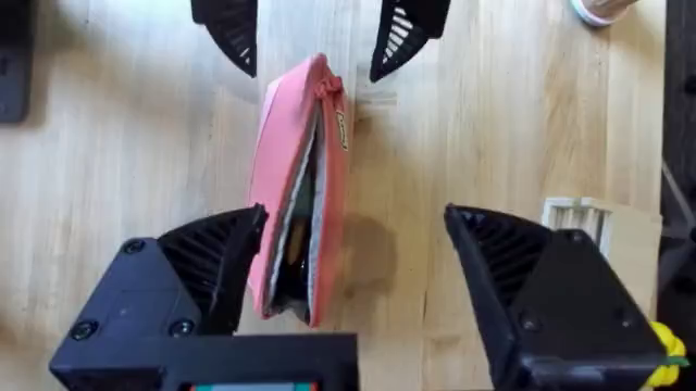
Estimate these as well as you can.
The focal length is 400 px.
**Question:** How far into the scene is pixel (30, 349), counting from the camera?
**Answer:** 13.3 in.

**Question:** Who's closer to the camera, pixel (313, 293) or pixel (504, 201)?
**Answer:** Pixel (313, 293).

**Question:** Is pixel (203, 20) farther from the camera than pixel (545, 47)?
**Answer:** No.

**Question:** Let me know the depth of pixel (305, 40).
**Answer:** 15.9 in.

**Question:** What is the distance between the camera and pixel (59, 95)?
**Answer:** 13.8 in.

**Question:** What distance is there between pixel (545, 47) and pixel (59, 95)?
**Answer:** 20.1 in.

